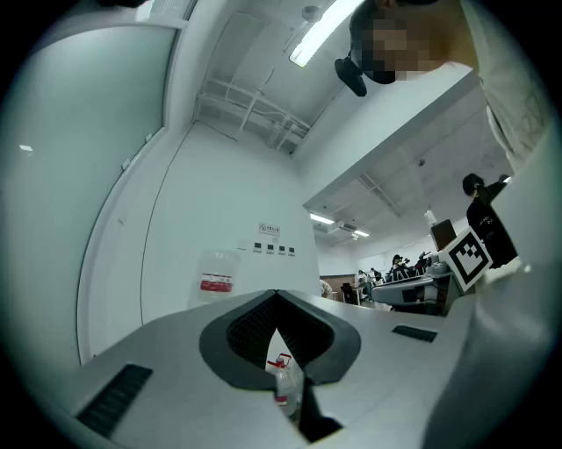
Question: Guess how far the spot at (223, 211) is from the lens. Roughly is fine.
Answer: About 1.20 metres.

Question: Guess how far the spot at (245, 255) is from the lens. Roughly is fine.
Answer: About 1.16 metres.

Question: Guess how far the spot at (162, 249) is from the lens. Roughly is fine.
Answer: About 0.78 metres.

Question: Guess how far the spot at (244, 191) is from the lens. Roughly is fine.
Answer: About 1.44 metres.

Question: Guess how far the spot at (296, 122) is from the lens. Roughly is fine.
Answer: About 1.84 metres.

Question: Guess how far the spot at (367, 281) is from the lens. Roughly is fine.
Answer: About 5.69 metres.

